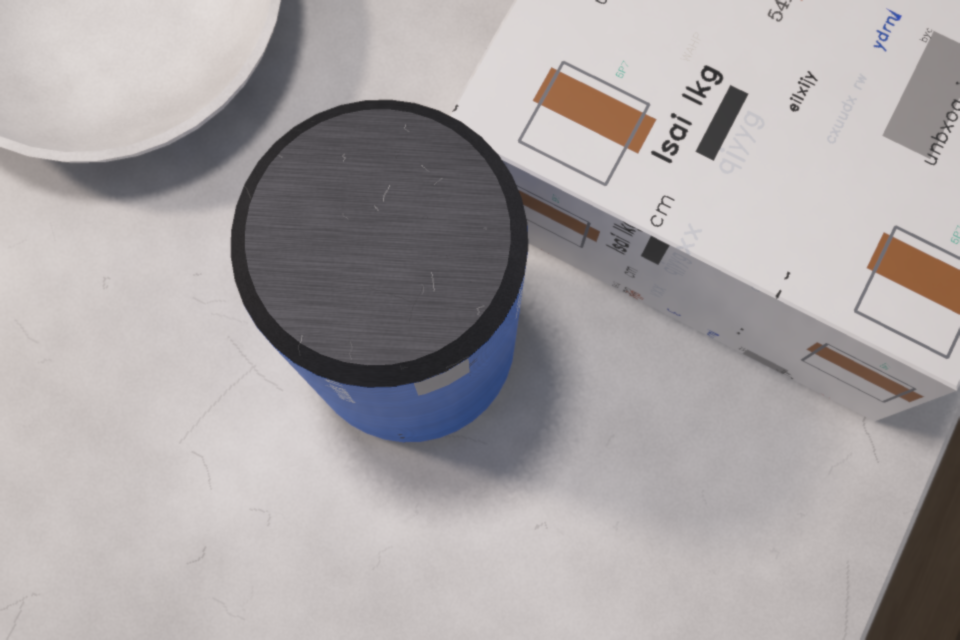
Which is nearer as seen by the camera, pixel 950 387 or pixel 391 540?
pixel 950 387

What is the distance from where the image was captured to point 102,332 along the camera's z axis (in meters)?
0.374

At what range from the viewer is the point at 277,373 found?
14.63 inches

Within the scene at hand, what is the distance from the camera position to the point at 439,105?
0.390 metres

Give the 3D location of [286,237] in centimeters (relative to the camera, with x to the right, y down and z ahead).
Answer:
(-4.2, -1.8, 25.4)

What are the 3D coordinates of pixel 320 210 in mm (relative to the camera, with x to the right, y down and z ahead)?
(-35, -24, 255)

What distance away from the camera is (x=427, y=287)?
25.2cm

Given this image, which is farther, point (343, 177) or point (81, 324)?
point (81, 324)

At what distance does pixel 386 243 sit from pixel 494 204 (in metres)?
0.025

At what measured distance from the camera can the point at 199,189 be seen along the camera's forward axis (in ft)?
1.261

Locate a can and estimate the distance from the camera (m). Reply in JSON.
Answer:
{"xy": [386, 264], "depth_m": 0.253}

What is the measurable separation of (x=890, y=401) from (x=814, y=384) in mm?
28

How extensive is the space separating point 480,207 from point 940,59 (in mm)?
150

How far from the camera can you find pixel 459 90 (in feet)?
1.284

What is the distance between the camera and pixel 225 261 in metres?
0.379

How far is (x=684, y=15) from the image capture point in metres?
0.324

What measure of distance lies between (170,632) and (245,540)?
0.115ft
